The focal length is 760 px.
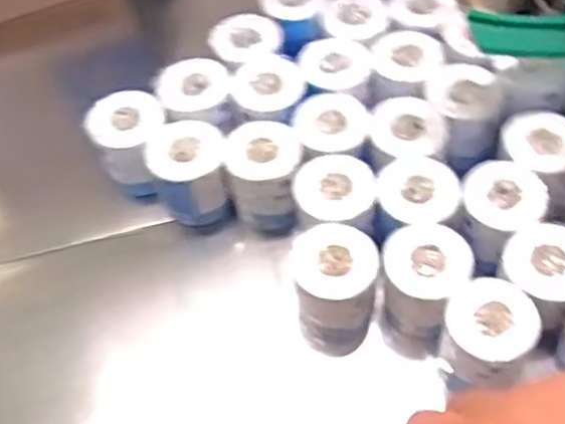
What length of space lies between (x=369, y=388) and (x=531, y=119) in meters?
0.45

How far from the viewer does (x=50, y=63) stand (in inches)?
51.92

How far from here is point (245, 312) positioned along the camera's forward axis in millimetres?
1144

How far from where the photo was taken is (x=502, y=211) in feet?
2.95

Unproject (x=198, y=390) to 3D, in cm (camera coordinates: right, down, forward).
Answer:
(-12.8, 27.3, 117.0)

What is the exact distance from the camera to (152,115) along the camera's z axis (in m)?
1.03

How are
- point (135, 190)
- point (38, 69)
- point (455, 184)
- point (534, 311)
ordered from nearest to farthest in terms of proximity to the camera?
point (534, 311) → point (455, 184) → point (135, 190) → point (38, 69)

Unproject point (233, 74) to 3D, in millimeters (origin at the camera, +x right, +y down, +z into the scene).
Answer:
(-67, -188, 1058)

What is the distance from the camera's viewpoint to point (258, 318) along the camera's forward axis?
3.751ft

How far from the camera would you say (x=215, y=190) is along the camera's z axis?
3.323 ft

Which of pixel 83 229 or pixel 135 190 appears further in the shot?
pixel 83 229

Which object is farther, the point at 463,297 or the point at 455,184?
the point at 455,184

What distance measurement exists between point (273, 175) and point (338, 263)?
6.13 inches

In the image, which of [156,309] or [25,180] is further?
[25,180]

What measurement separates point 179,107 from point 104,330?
356 millimetres

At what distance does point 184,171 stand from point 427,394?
1.535 feet

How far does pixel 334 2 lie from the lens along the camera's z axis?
3.800 ft

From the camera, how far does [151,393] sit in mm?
1167

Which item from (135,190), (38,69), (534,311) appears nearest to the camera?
(534,311)

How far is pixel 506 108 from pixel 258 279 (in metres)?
0.43

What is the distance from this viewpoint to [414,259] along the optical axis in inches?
34.03

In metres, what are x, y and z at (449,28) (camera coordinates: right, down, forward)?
(0.236, -0.258, 1.068)

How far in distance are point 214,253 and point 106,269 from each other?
0.523ft
